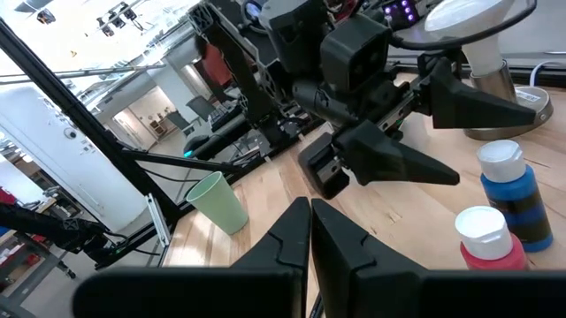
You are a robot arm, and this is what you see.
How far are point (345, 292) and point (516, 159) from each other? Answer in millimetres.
About 209 millimetres
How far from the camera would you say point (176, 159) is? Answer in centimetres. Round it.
About 75 centimetres
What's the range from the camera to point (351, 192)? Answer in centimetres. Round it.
About 45 centimetres
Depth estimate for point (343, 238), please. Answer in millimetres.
About 72 millimetres
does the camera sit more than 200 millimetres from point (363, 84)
Yes
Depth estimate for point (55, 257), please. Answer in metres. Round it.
About 3.36 metres
